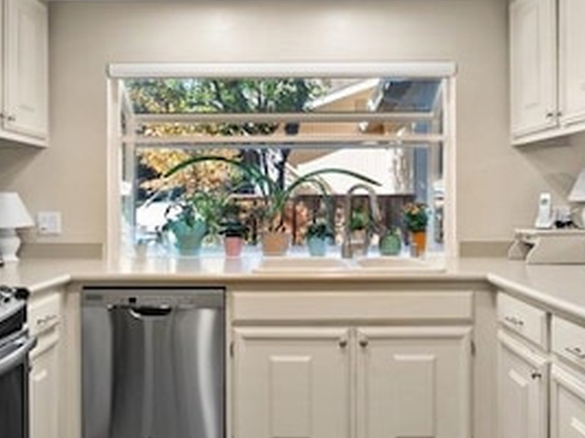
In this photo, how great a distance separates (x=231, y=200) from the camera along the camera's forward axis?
372cm

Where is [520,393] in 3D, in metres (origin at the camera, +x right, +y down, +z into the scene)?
(0.81, 0.62, 2.67)

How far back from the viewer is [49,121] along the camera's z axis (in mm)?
3542

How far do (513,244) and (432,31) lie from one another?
1086 mm

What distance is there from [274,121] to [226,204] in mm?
488

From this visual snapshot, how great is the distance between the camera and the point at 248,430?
9.88ft

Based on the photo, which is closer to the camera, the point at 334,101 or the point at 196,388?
the point at 196,388

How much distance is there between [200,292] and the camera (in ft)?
9.75

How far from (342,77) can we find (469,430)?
67.4 inches

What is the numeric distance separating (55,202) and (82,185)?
0.15m

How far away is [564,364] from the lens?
224cm

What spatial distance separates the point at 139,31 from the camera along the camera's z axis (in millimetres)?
3529

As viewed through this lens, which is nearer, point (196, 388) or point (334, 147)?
point (196, 388)

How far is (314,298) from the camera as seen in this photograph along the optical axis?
2986 millimetres

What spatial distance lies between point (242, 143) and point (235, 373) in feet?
4.03

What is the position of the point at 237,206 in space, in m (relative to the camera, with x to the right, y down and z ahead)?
(-0.28, -0.06, 3.73)

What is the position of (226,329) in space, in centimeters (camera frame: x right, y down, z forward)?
(-27, 44, 299)

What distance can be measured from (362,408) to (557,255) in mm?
1034

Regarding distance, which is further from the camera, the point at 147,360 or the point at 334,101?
the point at 334,101

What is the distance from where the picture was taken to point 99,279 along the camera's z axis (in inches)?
116

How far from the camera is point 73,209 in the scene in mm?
3571
